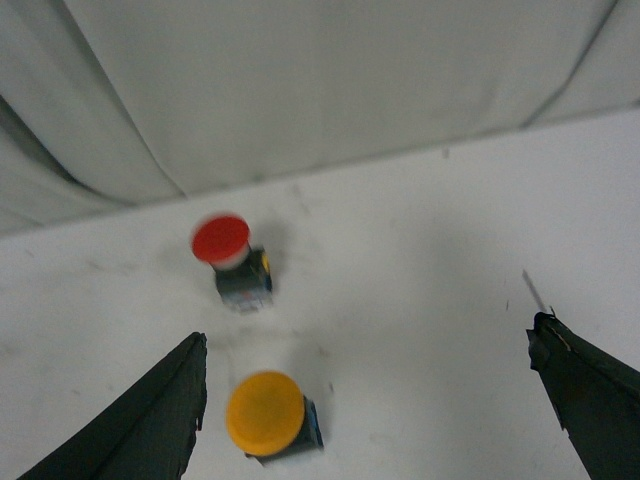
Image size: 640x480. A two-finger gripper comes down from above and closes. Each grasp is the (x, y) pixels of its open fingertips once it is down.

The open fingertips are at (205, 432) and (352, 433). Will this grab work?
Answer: Yes

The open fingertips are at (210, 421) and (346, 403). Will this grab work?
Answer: Yes

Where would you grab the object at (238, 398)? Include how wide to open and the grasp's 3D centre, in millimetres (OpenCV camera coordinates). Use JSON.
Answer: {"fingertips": [[239, 473], [312, 373]], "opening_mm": 60, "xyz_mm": [-22, 92, 206]}

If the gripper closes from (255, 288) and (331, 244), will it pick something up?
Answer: No

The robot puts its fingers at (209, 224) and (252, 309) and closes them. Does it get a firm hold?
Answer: Yes

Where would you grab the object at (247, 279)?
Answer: [[195, 286], [273, 241]]

